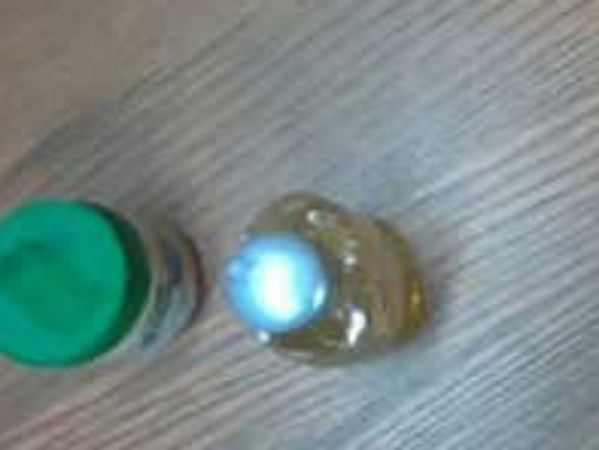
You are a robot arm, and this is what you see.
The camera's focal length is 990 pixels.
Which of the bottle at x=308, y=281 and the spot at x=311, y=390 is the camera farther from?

The spot at x=311, y=390

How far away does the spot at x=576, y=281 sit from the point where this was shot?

About 44.6 cm

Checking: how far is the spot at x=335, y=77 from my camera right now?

About 48.2 cm

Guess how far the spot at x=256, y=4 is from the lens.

About 49.5 cm

